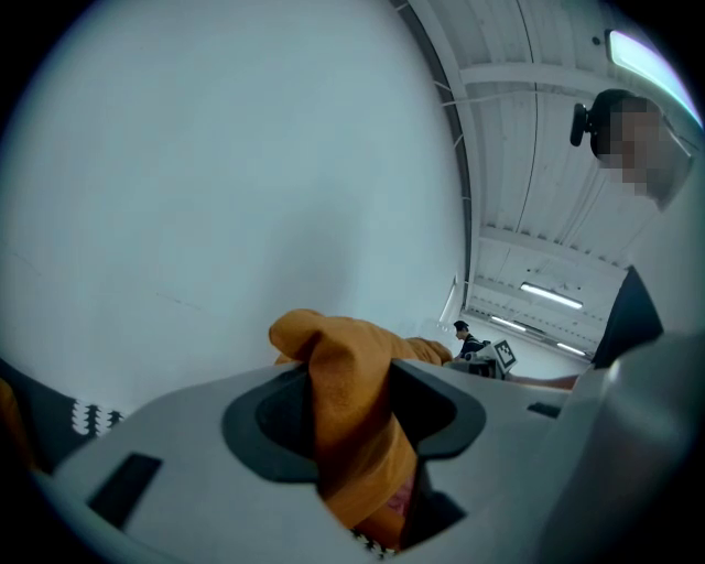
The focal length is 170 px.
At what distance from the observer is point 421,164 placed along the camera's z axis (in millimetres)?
734

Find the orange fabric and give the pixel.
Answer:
(350, 424)

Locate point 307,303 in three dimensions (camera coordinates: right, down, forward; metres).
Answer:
(-0.132, 0.066, 0.477)

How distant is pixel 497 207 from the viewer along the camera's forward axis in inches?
57.90

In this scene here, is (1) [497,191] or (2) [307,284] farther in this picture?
(1) [497,191]

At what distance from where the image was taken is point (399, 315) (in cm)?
101.1

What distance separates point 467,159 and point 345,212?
1445 mm

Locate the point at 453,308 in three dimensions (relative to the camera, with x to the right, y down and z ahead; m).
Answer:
(2.621, 0.731, 3.928)

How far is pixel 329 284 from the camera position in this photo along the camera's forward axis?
52.1 centimetres

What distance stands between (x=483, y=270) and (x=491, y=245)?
1.110 m

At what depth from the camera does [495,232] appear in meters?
1.782

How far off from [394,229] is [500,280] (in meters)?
3.735

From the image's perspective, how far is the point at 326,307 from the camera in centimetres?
53.8

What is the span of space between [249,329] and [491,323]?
6.810m

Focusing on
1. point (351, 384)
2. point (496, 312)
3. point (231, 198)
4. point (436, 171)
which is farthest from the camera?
point (496, 312)

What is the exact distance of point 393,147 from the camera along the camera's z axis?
550mm

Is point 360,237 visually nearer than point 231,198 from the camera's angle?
No

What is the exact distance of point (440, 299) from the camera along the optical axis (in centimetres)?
182.1
